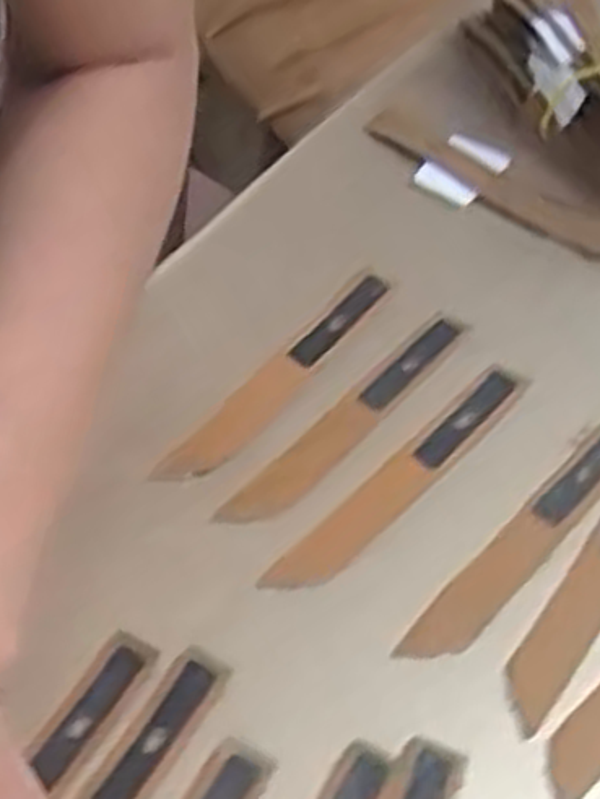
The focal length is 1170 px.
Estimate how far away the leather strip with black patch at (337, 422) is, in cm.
41.4
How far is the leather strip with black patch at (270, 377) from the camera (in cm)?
42.4
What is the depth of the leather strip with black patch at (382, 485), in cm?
39.8
